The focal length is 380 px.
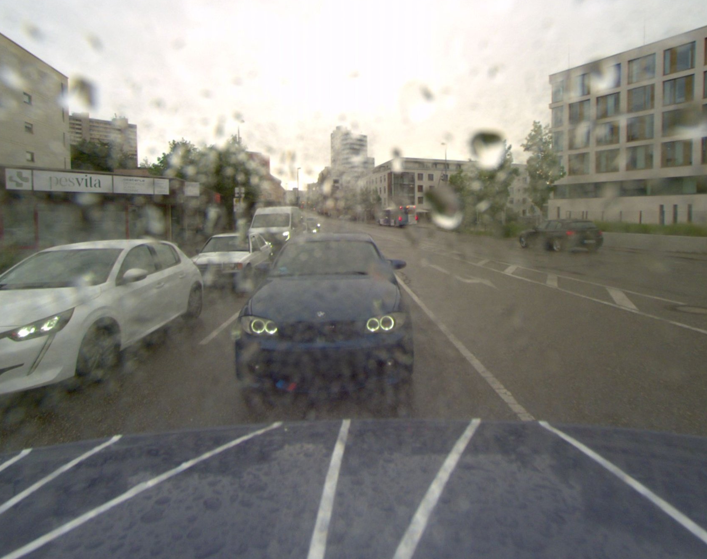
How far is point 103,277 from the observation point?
5149mm

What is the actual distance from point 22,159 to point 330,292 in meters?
43.1

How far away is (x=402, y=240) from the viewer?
28.0 metres

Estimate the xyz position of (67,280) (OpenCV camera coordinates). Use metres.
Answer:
(-3.99, 0.00, 5.32)

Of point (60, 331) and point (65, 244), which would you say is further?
point (65, 244)

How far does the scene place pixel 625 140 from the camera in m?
42.7

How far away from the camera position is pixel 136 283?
4660 millimetres

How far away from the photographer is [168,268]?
601cm

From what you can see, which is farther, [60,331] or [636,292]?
[636,292]

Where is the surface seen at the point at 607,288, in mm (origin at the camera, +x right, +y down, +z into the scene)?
(5784, 176, 8960)

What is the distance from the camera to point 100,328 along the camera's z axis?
13.5 ft

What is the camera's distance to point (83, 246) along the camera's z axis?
17.8 m

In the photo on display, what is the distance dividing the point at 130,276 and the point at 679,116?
2102 inches

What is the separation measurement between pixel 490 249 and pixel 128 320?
18.1 meters

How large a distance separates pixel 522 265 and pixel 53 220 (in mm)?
19527

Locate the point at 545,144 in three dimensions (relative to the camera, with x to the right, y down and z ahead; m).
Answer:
(11.81, -8.29, 22.87)

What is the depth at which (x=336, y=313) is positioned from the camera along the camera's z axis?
366 cm

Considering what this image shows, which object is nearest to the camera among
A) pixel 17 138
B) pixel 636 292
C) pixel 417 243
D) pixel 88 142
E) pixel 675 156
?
pixel 636 292

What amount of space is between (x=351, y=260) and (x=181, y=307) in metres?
2.80

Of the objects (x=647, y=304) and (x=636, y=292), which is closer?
(x=647, y=304)

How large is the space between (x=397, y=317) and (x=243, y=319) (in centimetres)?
152

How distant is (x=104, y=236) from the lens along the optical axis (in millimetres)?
18480

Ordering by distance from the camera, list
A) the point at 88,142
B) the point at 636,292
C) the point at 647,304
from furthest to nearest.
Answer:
1. the point at 88,142
2. the point at 636,292
3. the point at 647,304
